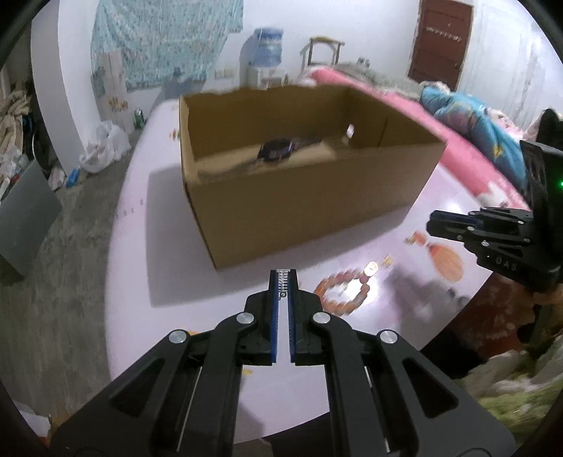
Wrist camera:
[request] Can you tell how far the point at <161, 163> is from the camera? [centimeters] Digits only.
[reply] 31.6
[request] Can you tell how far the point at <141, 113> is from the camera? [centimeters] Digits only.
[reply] 137.3
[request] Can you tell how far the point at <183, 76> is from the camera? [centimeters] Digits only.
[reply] 134.4
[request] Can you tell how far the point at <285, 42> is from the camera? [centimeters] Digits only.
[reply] 148.0
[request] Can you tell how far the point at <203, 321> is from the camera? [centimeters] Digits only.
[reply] 17.1
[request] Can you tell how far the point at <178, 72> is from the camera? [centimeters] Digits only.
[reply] 133.6
